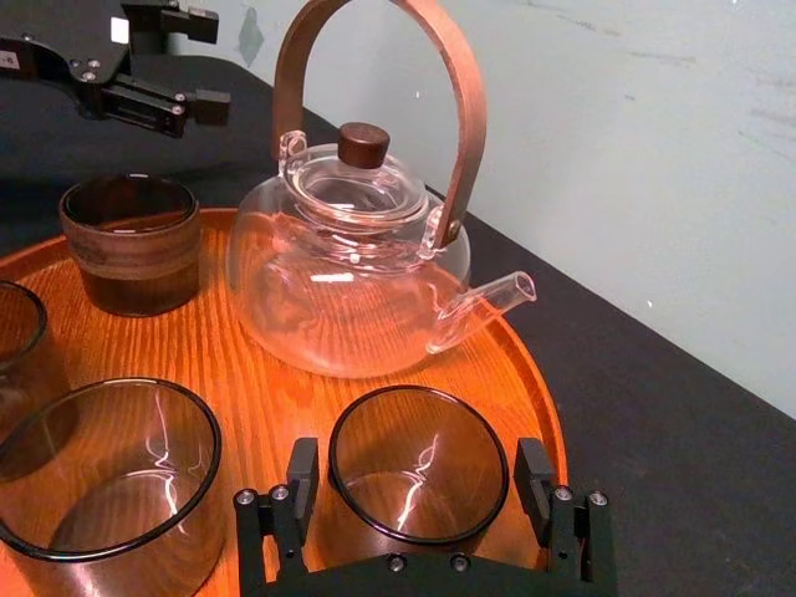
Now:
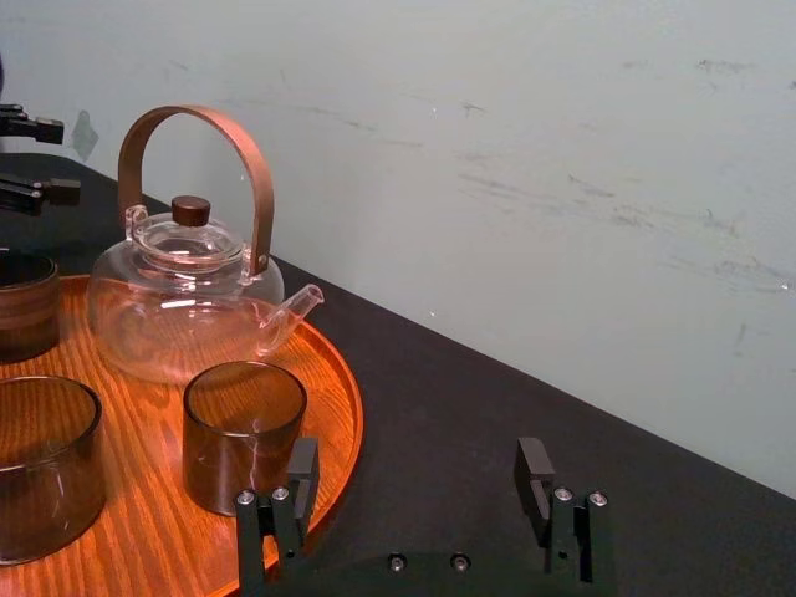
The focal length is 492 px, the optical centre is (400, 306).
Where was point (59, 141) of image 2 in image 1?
[212, 39]
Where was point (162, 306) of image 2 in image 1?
[312, 279]
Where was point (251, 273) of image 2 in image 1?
[437, 244]
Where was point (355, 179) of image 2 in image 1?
[570, 106]
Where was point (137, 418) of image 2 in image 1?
[272, 417]
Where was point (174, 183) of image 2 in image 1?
[339, 97]
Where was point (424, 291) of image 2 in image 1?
[645, 272]
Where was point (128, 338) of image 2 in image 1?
[270, 312]
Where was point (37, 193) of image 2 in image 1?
[179, 108]
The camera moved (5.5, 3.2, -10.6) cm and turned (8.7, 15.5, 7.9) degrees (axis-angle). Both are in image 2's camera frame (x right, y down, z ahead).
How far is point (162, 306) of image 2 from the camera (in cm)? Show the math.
Same point in image 1: (312, 279)
Lens distortion: small
With the camera's turn undone = (312, 279) rotated by (-8.7, -15.5, -7.9) degrees = (165, 379)
Parallax in y = 379 − 306 = 73 px
Pixels from centre = 379 − 306 = 73 px
Depth = (focal length × move down − pixels from centre × move ahead) / parallax = (492 × 3.2 − 73 × (-10.6)) / 73 = (1574.4 − (-773.8)) / 73 = 2348.2 / 73 = 32.2 cm
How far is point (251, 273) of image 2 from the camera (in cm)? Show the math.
Same point in image 1: (437, 244)
Lens distortion: small
With the camera's turn undone = (437, 244) rotated by (-8.7, -15.5, -7.9) degrees = (299, 324)
Parallax in y = 324 − 273 = 51 px
Pixels from centre = 324 − 306 = 18 px
Depth = (focal length × move down − pixels from centre × move ahead) / parallax = (492 × 3.2 − 18 × (-10.6)) / 51 = (1574.4 − (-190.8)) / 51 = 1765.2 / 51 = 34.6 cm
